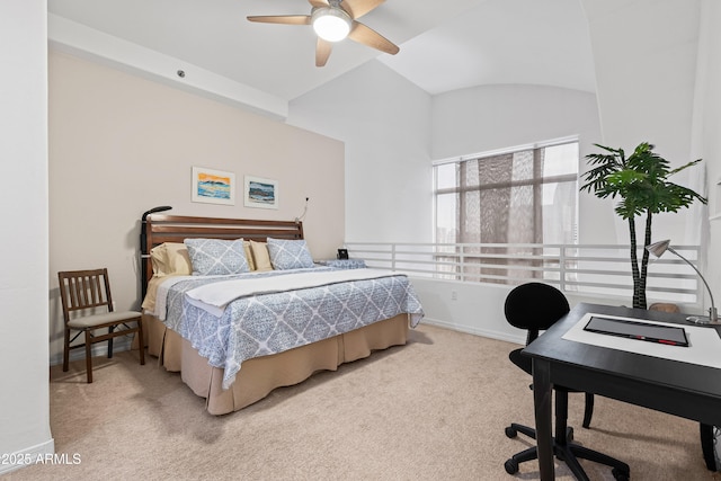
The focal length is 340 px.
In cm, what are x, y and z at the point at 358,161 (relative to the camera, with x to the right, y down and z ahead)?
(-3, -134, 571)

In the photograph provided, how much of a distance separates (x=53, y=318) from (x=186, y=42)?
110 inches

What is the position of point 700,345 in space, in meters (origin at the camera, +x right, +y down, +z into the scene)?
(1.25, 0.38, 1.23)

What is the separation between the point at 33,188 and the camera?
1648mm

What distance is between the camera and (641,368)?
3.37 feet

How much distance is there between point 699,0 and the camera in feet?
8.14

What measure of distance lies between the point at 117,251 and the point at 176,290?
1.10 m

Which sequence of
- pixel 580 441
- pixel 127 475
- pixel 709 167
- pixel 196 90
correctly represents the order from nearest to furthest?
pixel 127 475
pixel 580 441
pixel 709 167
pixel 196 90

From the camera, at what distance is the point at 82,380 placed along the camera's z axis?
2.58 meters

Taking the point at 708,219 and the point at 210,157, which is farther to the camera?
the point at 210,157

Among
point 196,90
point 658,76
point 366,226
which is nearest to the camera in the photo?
point 658,76

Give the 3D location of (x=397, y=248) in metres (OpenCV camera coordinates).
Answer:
(0.71, 0.15, 6.52)

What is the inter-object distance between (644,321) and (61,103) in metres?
4.50

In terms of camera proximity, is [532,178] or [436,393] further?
[532,178]

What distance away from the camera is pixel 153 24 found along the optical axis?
2.98 meters

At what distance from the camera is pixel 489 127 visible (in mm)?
6305

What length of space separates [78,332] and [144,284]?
25.4 inches

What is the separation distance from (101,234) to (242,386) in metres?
2.21

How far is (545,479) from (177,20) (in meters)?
4.01

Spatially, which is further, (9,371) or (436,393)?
(436,393)

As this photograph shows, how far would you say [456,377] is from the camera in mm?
2676

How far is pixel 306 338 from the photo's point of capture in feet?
8.19

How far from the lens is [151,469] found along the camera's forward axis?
5.34 ft
